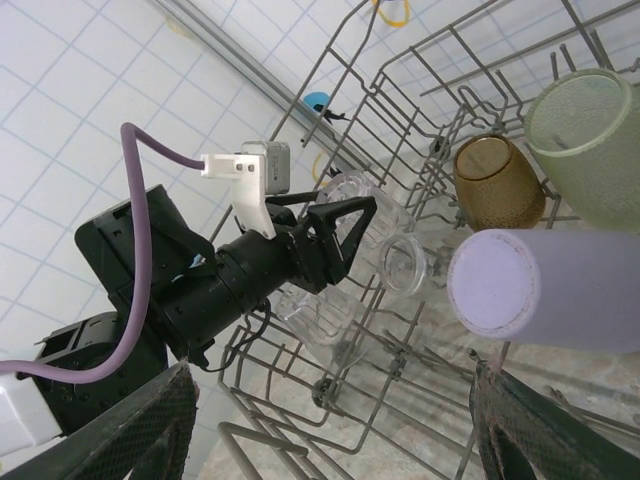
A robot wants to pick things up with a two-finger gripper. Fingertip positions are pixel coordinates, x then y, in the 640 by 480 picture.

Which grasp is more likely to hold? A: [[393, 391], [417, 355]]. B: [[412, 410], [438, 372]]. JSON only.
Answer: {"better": "B", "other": "slips"}

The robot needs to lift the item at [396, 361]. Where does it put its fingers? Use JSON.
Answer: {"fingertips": [[417, 402], [427, 378]]}

